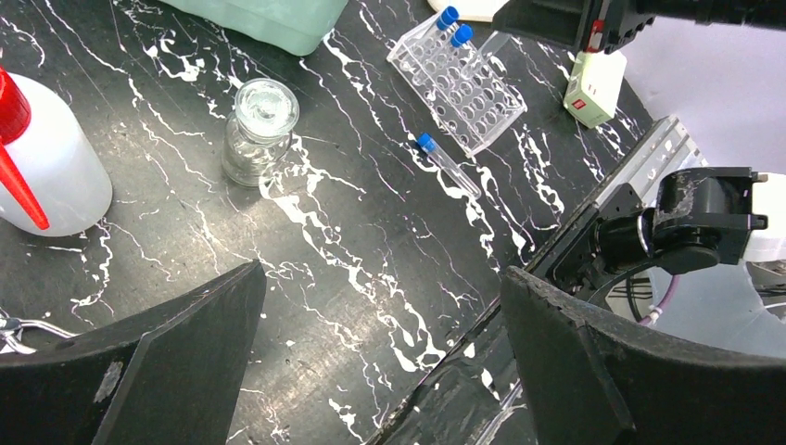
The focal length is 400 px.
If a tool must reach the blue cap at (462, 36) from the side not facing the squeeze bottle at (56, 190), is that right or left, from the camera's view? Right.
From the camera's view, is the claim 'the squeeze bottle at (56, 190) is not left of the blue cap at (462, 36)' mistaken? Yes.
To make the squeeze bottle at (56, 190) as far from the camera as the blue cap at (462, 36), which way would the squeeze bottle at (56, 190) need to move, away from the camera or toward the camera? Away from the camera.
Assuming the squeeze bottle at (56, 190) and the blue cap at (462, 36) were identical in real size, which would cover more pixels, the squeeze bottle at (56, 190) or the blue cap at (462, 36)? The squeeze bottle.
